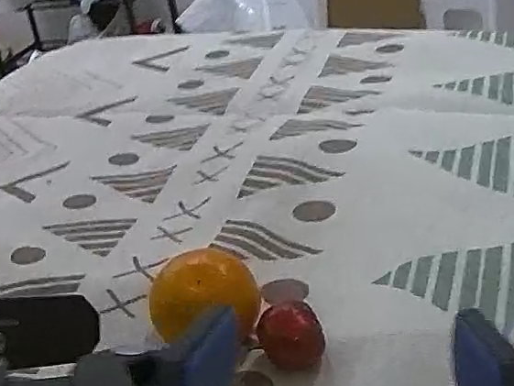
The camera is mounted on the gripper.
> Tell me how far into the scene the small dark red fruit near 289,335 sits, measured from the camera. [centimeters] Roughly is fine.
22 cm
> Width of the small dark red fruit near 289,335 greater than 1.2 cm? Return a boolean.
true
